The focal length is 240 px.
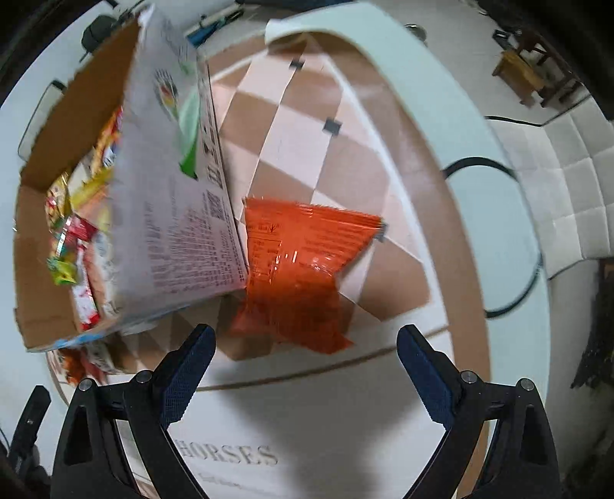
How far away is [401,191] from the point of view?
0.521ft

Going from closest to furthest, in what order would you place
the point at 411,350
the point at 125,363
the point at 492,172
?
1. the point at 411,350
2. the point at 492,172
3. the point at 125,363

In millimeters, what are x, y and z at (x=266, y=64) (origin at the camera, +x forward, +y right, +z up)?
(176, -38, 198)

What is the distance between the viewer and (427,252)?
0.157m

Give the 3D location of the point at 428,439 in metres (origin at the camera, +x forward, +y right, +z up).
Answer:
(0.153, 0.118, -0.169)

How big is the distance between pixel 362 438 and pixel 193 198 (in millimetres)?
235

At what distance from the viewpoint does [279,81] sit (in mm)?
174

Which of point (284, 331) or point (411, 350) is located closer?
point (411, 350)

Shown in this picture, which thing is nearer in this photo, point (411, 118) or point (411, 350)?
point (411, 350)

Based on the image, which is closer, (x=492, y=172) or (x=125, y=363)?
(x=492, y=172)

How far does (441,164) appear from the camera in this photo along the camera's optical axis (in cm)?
15.4

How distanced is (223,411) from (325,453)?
11.0cm

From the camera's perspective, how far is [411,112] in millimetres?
155

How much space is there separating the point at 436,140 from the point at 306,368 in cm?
21.3

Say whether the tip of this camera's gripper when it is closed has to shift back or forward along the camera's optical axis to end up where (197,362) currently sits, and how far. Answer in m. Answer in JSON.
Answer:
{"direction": "back", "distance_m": 0.041}

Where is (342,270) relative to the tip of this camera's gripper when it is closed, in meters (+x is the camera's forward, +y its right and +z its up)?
(0.039, 0.027, 0.029)

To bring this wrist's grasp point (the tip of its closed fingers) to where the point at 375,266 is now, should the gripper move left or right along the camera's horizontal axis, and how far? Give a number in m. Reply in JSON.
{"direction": "right", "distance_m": 0.050}

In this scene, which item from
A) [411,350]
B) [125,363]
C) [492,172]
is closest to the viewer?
[411,350]

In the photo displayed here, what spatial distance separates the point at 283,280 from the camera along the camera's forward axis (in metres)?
0.169

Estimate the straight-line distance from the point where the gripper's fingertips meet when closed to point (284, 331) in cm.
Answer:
4.7

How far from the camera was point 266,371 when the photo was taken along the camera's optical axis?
0.596ft

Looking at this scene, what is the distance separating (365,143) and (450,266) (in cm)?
11.3

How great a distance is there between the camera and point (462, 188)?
0.498ft

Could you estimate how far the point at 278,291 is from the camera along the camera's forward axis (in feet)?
0.559

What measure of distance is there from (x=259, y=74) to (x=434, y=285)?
24.6 centimetres

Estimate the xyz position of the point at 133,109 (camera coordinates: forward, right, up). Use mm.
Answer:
(76, -85, 75)

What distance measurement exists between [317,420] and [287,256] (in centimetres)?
14.6
